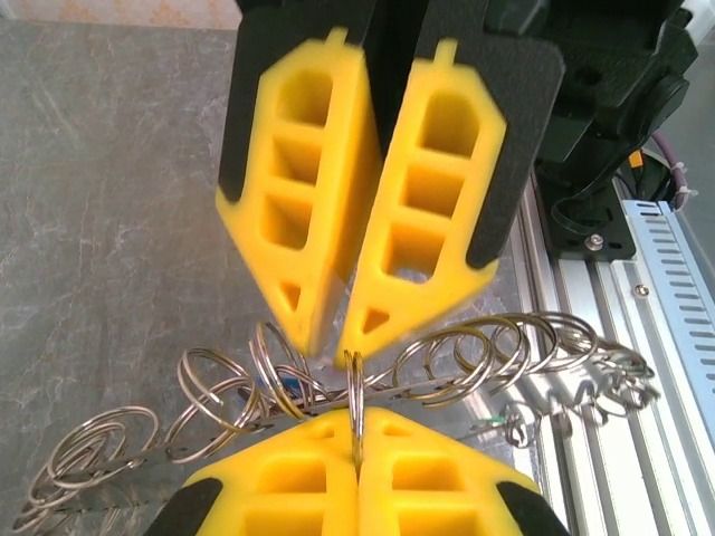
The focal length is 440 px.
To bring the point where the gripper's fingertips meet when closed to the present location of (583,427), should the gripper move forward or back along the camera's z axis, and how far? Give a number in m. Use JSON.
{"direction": "forward", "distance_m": 0.193}

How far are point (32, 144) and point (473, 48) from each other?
51.4cm

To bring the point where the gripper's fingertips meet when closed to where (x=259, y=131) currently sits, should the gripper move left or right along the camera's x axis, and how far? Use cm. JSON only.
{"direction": "left", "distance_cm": 2.0}

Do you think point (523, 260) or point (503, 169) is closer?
point (503, 169)

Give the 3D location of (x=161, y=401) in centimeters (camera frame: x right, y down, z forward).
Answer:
(-12.8, 8.9, 29.4)

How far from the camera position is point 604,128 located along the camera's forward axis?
1.050 ft

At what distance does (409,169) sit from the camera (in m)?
0.082

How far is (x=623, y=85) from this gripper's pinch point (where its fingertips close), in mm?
100

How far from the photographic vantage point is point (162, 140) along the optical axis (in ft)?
1.473

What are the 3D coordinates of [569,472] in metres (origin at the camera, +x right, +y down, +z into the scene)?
(0.135, 0.127, 0.271)

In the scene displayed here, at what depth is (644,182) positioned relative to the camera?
0.410 metres

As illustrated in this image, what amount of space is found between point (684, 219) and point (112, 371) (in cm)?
48.6

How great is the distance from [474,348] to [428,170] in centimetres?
25.9

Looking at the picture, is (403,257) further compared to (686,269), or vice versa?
(686,269)

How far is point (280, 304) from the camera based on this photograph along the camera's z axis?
0.092 m

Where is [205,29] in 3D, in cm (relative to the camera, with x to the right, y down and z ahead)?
(-19.5, -31.8, 57.8)

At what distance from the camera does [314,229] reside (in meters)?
0.087

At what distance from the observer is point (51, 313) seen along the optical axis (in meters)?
0.332

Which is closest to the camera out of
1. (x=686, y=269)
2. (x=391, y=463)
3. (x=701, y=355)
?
(x=391, y=463)

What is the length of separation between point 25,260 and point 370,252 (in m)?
0.388

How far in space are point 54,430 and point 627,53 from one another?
1.150ft

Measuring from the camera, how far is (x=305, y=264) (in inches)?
3.50

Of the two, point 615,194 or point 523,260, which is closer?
point 523,260

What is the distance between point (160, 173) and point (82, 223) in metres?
0.083

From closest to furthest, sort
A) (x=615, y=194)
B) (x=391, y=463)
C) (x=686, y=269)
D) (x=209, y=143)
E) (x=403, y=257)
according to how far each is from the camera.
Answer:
(x=391, y=463) → (x=403, y=257) → (x=686, y=269) → (x=615, y=194) → (x=209, y=143)

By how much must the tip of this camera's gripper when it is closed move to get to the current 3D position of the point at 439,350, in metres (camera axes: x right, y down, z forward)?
(0.062, 0.024, 0.223)

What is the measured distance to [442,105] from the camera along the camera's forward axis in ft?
0.266
